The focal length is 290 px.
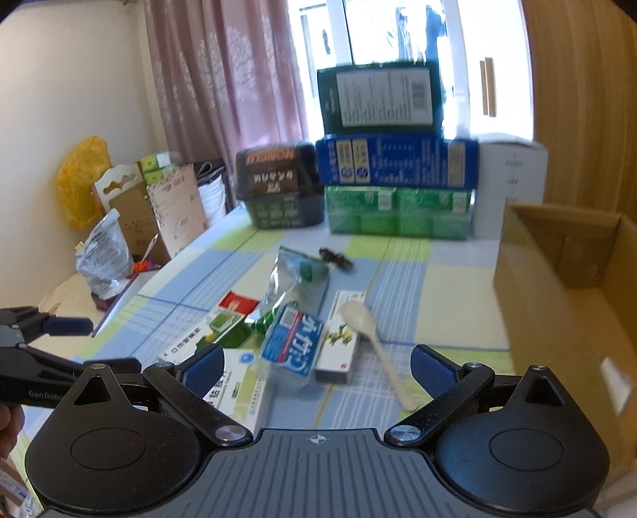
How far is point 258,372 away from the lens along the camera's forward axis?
0.293m

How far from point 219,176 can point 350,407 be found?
1536mm

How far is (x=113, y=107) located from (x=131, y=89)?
0.701 feet

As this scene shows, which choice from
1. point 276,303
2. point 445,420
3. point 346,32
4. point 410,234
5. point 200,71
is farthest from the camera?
point 200,71

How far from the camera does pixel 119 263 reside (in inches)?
40.55

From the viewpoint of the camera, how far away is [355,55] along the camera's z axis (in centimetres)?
130.8

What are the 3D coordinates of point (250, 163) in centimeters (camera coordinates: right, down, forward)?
(-13.4, -22.1, 54.4)

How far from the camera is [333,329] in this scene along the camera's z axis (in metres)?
0.331

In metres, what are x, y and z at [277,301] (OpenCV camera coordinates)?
(-0.050, 0.029, 0.354)

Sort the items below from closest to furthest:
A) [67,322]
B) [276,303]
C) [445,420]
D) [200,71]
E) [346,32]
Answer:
[445,420] → [67,322] → [276,303] → [346,32] → [200,71]

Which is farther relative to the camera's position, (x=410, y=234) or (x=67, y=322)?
(x=410, y=234)

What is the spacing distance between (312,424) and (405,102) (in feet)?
1.500

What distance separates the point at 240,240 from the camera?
0.611 meters

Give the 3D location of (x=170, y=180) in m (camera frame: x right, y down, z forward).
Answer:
(-0.660, -0.428, 1.161)

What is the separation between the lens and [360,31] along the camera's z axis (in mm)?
1319

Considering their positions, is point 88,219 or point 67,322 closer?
point 67,322

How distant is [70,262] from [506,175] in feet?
6.212

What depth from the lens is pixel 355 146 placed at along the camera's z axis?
1.538 ft

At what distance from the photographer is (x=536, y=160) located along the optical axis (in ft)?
1.231

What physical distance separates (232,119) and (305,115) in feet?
1.395

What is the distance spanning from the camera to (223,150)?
154.2cm

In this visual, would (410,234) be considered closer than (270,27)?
Yes

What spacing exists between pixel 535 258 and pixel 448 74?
1.873 meters
